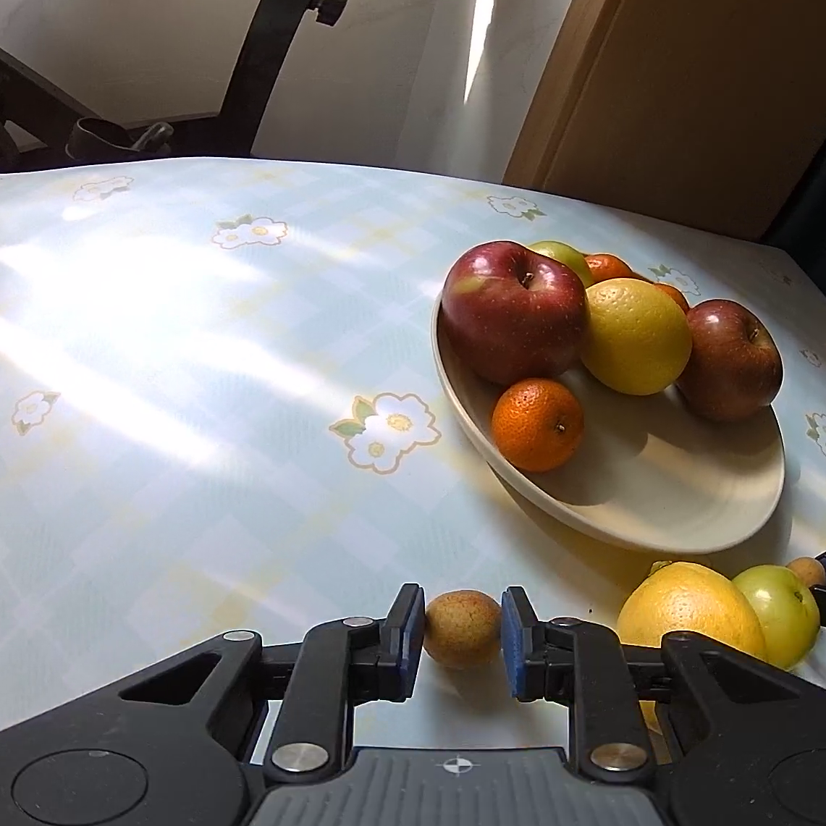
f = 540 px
required jaw opening for the mandarin near (x=537, y=426) ... 3.8 centimetres
viewer distance to the green apple near (x=777, y=609) ... 18.3 centimetres
the mandarin near (x=537, y=426) compared to the small brown fruit near (x=461, y=628), nearer ... The small brown fruit
the cream plate near (x=656, y=507) camera depth ... 24.2 centimetres
camera depth of the pale flowered cloth near (x=143, y=384) ... 21.0 centimetres
